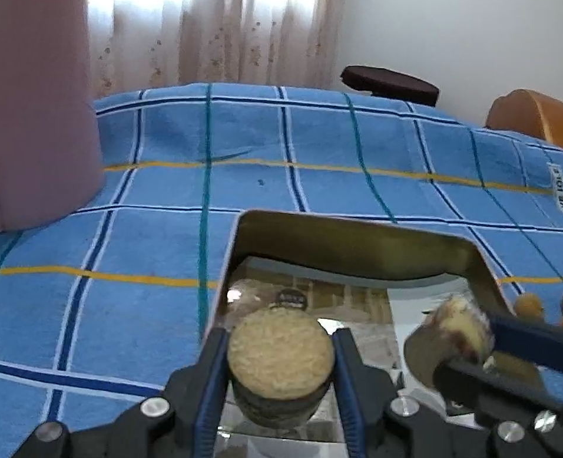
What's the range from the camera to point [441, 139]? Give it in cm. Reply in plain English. Along the camera's viewing axis, point [441, 139] is 38 cm out.
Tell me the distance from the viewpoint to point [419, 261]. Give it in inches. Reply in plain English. In camera coordinates, point [419, 261] has a depth of 8 in.
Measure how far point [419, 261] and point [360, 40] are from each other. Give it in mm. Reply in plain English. Point [419, 261] and point [360, 40] are 2475 mm apart.
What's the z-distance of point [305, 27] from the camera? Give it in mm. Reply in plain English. Looking through the camera, point [305, 27] is about 1845 mm away.
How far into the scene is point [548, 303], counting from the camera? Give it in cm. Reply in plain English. The depth of point [548, 303] is 22 cm.
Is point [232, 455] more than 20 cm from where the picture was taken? No
